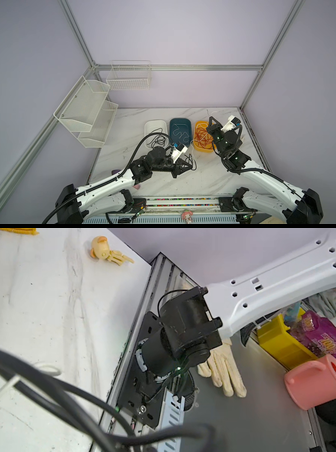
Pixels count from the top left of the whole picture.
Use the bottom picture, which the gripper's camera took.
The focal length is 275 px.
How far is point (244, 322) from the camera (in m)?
0.35
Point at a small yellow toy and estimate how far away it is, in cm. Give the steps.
Pixel: (108, 254)
Opposite edges: (91, 241), (121, 265)
Size in pixels = √((121 − 91)² + (265 − 241)²) = 38 px
True size ≈ 7.5 cm
Depth = focal length × true size / size in pixels = 275 × 7.5 / 38 = 54.3 cm
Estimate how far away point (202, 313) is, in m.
0.35
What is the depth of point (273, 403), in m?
0.64
